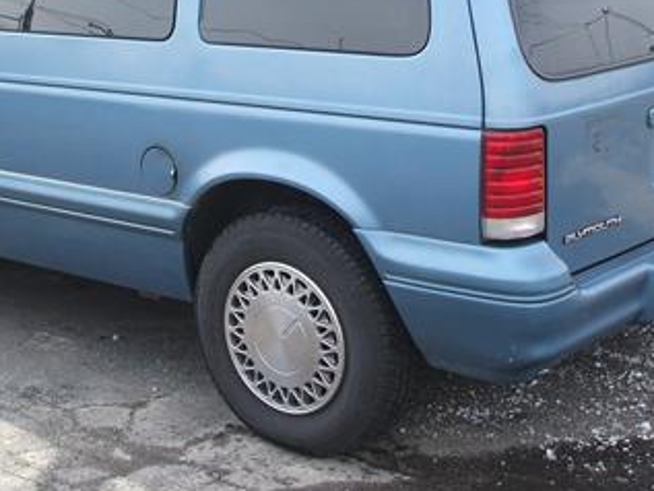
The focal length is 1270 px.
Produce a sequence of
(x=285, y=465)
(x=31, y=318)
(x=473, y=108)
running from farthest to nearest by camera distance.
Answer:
(x=31, y=318) → (x=285, y=465) → (x=473, y=108)

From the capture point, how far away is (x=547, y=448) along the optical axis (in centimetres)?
413

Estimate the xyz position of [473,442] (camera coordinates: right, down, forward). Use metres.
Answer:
(0.47, 0.64, 4.17)

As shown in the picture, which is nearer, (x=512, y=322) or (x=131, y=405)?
(x=512, y=322)

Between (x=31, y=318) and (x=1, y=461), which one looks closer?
(x=1, y=461)

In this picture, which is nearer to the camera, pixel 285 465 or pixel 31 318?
pixel 285 465

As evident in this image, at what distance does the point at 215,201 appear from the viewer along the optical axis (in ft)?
13.4

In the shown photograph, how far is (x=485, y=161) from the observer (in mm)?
3361

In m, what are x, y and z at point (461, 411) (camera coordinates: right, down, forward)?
(0.45, 0.57, 4.38)

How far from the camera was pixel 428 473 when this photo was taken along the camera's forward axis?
3980mm

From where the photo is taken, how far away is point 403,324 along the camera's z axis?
3810mm

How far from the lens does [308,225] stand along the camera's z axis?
3.83m

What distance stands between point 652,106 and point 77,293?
2.95m

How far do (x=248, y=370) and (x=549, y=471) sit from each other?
3.26ft

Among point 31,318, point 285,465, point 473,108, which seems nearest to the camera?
point 473,108

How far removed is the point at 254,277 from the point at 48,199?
95 cm

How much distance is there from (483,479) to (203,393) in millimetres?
1171

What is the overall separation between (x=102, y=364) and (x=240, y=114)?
1499 millimetres

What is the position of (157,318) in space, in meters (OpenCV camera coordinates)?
(-0.72, 0.31, 5.37)

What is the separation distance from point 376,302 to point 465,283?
367mm

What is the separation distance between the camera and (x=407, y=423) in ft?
14.1

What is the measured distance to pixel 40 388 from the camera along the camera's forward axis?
472 centimetres

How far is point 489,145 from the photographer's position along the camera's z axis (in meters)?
3.35
